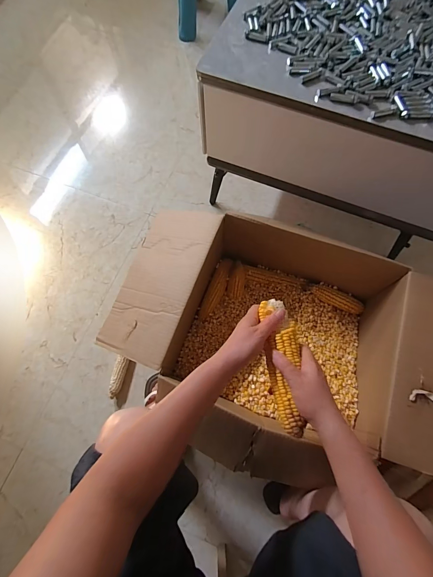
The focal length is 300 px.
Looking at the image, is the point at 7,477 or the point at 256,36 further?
the point at 7,477

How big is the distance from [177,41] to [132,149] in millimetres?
647

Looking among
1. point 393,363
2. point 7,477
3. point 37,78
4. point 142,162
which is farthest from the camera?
point 37,78

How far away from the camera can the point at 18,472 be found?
2.648ft

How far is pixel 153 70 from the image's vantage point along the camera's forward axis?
1.312 metres

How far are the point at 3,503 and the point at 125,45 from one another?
180.3 cm

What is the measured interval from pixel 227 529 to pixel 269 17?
48.04 inches

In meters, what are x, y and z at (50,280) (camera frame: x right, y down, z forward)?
(-0.548, -0.027, 0.982)

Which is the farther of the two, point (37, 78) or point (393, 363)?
point (37, 78)

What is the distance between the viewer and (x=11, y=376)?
156.7 cm

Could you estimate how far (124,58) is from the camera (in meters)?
1.357

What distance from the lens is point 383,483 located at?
1.083ft

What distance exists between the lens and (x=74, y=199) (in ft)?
3.515

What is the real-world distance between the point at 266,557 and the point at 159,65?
168.2 centimetres

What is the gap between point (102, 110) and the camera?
1.218m

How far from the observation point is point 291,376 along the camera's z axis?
0.394 meters

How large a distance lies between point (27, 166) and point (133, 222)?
1.747ft

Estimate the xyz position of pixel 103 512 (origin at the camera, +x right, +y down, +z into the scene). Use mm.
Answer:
(-106, 211, 280)

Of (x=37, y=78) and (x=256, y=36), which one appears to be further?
(x=37, y=78)

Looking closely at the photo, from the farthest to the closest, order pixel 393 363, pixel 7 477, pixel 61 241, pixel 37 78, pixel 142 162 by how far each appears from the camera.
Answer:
pixel 37 78 → pixel 142 162 → pixel 61 241 → pixel 7 477 → pixel 393 363

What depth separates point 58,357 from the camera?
90.0 cm

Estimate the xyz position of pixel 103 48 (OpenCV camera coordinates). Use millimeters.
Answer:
(-519, -1102, 1364)

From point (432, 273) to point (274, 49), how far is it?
2.577 feet
